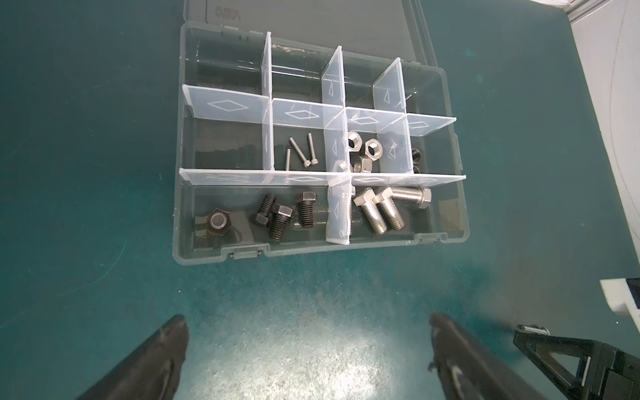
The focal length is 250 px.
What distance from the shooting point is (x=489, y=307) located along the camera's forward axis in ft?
1.120

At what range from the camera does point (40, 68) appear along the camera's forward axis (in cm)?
20.6

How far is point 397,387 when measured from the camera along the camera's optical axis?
282 mm

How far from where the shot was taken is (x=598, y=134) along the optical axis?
0.499m

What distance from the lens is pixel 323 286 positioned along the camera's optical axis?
0.880 feet

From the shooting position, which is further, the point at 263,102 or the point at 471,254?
the point at 471,254

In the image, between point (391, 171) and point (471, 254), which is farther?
point (471, 254)

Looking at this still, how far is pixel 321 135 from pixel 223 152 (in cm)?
11.2

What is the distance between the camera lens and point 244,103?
0.225m

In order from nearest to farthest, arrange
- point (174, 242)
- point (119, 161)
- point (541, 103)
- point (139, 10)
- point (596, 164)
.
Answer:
point (174, 242) < point (119, 161) < point (139, 10) < point (541, 103) < point (596, 164)

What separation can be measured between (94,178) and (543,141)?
24.66 inches

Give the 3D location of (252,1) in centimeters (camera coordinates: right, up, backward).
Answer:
(-8.1, 22.1, -28.3)

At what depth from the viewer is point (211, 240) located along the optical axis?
0.233 meters

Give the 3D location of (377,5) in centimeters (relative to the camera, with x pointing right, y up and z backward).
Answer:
(8.3, 26.1, -35.1)

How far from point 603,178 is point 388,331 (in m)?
0.519

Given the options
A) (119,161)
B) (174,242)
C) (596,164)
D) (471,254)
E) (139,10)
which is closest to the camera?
(174,242)

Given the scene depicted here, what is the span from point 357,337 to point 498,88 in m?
0.424

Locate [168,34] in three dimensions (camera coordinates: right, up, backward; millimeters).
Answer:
(-159, 163, -248)

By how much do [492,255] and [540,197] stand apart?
14.5 centimetres

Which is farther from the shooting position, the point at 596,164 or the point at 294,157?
the point at 596,164

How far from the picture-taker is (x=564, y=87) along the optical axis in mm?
486

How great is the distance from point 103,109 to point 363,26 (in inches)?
12.58

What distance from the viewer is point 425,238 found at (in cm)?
26.6
